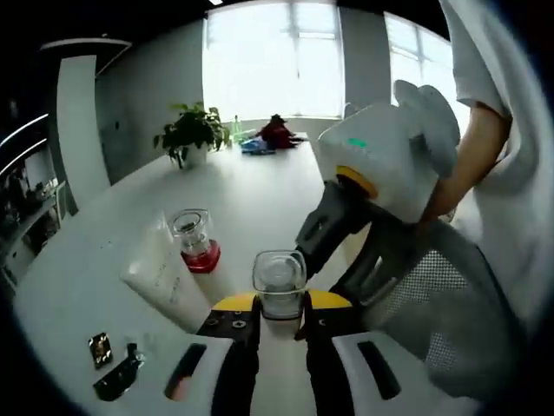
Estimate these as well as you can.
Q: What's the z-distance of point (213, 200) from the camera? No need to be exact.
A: approximately 53 centimeters
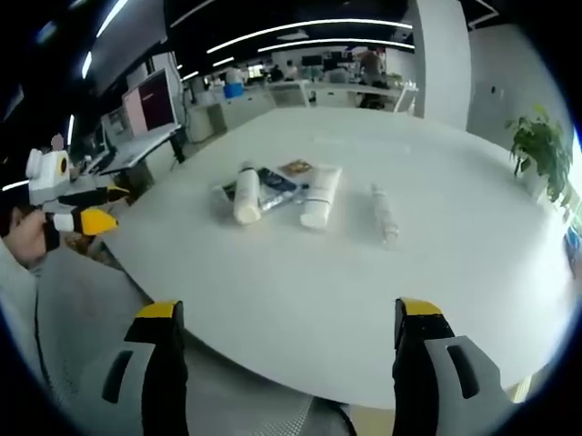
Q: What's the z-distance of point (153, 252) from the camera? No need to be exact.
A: approximately 30 centimeters
